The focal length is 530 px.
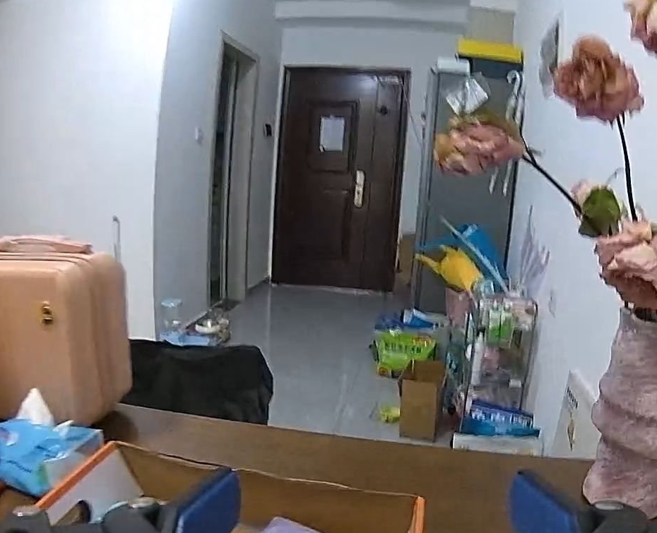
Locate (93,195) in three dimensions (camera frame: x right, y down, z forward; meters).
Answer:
(-1.382, -0.455, 2.875)

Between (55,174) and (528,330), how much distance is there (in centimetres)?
277.7

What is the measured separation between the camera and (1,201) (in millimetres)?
3007

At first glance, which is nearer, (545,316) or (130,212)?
(545,316)

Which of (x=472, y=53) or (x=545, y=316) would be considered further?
(x=472, y=53)

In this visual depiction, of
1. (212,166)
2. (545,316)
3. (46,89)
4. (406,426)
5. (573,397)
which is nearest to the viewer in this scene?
(573,397)

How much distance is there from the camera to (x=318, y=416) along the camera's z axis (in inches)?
95.11

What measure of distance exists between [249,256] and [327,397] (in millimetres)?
2164

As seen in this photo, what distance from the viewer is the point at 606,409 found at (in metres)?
0.51

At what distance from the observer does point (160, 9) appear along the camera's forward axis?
2651 millimetres

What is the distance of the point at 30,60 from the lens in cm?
283.2

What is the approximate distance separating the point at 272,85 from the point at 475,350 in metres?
3.46

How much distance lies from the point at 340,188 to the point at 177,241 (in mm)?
2022

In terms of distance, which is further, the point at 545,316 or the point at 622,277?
the point at 545,316

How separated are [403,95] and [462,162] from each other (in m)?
4.50

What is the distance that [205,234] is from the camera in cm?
362.7

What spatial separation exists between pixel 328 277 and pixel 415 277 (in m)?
1.91

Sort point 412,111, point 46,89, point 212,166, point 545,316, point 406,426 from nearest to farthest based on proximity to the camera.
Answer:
point 545,316 → point 406,426 → point 46,89 → point 212,166 → point 412,111

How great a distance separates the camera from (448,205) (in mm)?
3019

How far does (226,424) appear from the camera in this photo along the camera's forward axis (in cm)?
70.5

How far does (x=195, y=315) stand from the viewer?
3527 mm

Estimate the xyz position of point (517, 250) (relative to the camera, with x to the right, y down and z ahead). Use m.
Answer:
(0.979, -0.100, 2.629)

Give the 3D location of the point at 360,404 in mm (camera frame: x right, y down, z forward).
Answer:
(156, 684, 2539)
